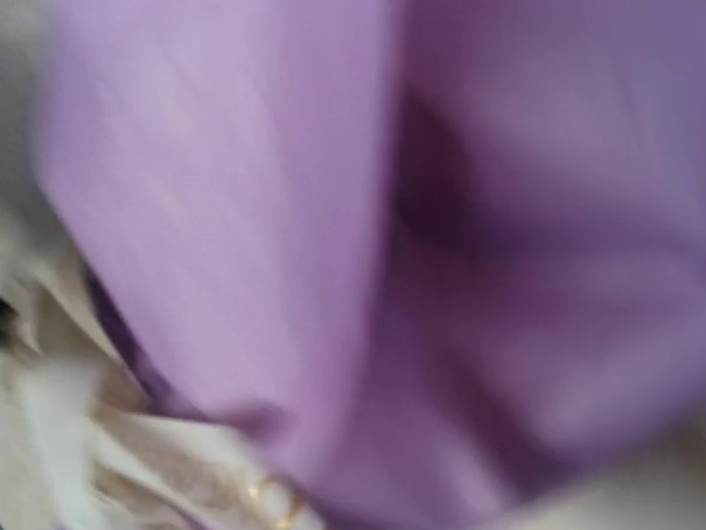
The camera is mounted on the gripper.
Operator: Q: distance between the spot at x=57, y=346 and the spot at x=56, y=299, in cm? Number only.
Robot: 2.2
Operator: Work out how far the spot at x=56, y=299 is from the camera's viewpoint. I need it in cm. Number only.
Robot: 26.5
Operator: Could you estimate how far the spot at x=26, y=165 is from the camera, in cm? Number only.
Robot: 29.4
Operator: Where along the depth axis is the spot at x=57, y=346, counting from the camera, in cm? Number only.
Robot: 25.9
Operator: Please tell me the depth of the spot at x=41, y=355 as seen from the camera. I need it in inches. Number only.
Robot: 10.4
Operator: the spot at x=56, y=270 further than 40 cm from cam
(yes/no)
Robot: No.
